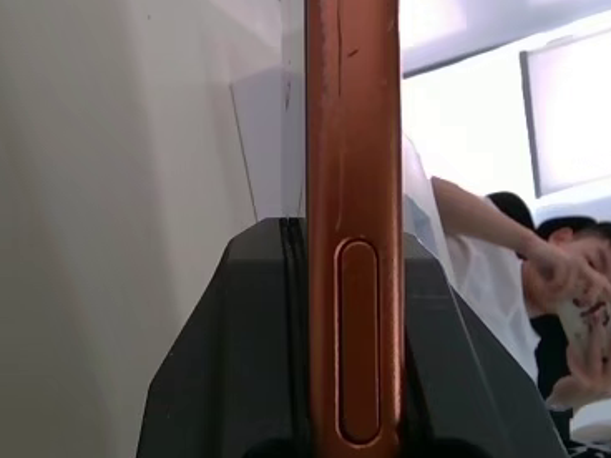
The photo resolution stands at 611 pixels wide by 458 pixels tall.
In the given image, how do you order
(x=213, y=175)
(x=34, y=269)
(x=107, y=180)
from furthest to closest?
1. (x=213, y=175)
2. (x=107, y=180)
3. (x=34, y=269)

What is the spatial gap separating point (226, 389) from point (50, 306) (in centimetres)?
7.1

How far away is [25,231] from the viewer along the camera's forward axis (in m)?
0.120

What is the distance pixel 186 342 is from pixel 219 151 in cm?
15.5

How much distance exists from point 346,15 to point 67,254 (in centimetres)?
8.8

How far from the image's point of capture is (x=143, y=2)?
0.627 feet

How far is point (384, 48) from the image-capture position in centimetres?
6.3

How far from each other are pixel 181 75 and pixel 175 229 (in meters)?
0.057

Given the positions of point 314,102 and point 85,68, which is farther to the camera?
point 85,68

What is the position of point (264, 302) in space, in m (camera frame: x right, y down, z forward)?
(-0.004, 0.008, 0.072)

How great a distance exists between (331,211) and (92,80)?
11.2 cm

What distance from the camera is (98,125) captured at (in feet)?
0.500

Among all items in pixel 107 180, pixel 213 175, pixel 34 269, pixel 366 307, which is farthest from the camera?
pixel 213 175

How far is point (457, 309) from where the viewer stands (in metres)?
0.074

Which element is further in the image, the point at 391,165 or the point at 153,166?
the point at 153,166

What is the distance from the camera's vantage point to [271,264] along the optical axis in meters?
0.077

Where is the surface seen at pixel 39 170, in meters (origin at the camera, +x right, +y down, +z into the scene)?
(-0.053, -0.012, 0.127)

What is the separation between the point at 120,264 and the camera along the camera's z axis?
0.147 meters

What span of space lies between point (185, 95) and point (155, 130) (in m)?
0.029

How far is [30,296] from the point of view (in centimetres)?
11.6

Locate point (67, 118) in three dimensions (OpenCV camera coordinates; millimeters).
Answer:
(-53, -24, 140)

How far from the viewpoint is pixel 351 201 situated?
0.062 m

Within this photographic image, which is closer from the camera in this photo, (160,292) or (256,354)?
(256,354)
